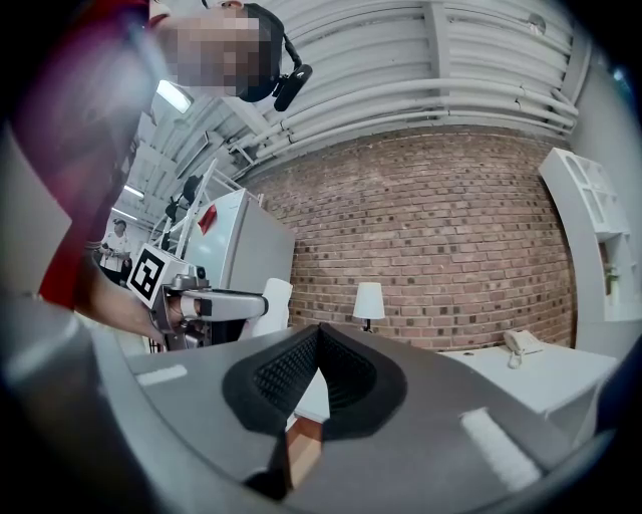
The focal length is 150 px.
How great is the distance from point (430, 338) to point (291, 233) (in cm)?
114.0

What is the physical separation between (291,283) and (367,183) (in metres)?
0.997

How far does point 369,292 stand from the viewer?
2.371ft

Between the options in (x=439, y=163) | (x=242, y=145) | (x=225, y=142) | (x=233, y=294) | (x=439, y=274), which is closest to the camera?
(x=233, y=294)

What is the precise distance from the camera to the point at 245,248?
70.8 centimetres

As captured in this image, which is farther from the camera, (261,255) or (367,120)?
(367,120)

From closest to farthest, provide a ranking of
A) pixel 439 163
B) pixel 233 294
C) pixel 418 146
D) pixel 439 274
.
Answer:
1. pixel 233 294
2. pixel 439 274
3. pixel 439 163
4. pixel 418 146

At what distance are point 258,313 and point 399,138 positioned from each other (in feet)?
5.499

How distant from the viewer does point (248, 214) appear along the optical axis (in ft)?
2.378

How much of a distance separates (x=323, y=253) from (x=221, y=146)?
1981 mm

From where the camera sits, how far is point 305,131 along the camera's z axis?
4.091 feet

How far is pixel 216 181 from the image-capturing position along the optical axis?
106.8 cm

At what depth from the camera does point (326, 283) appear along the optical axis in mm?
1037

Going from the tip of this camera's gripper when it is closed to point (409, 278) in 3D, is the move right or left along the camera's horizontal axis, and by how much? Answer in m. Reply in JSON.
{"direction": "right", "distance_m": 0.526}

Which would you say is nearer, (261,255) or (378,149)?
(261,255)

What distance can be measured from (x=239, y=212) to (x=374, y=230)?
0.827 meters

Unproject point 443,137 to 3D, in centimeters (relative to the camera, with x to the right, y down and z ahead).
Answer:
(107.8, -104.1, 92.6)

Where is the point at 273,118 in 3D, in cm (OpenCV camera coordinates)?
(-59.7, -163.2, 142.5)

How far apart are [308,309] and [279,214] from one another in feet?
3.068

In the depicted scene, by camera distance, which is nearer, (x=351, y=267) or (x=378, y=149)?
(x=351, y=267)

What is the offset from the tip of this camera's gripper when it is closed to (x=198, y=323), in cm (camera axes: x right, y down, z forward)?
(-15.7, 3.9, 5.0)

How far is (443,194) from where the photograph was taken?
845 millimetres

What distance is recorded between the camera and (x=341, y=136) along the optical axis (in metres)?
1.343

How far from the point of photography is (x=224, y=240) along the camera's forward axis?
630 millimetres

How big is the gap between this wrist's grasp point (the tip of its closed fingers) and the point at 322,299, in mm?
946

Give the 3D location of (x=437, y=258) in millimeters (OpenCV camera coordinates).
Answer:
(690, 28, 782)

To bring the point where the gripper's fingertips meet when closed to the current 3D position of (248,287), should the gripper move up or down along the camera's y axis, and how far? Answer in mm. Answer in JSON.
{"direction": "down", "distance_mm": 119}
